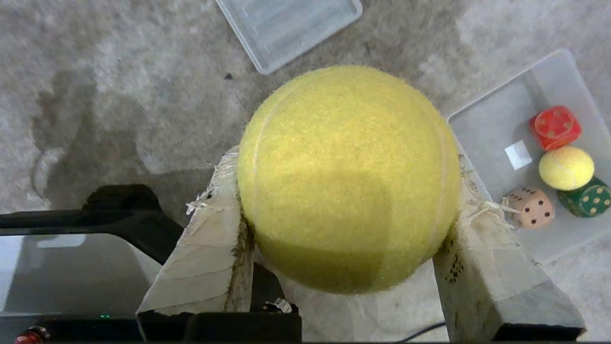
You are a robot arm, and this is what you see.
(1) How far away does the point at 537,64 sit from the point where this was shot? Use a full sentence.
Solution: The distance from the camera to the point at 537,64 comes out to 48.4 cm.
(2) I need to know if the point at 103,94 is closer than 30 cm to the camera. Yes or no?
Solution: no
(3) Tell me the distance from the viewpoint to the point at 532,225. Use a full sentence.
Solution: The point at 532,225 sits 49.1 cm from the camera.
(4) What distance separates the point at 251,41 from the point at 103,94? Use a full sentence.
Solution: A string stretched from the point at 251,41 to the point at 103,94 would measure 26.5 cm.
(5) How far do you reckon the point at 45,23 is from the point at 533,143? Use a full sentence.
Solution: As the crow flies, the point at 45,23 to the point at 533,143 is 80.7 cm.
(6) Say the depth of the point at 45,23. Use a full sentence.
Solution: The z-distance from the camera to the point at 45,23 is 54.6 cm.
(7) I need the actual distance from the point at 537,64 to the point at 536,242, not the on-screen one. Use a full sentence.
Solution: A string stretched from the point at 537,64 to the point at 536,242 would measure 27.4 cm.
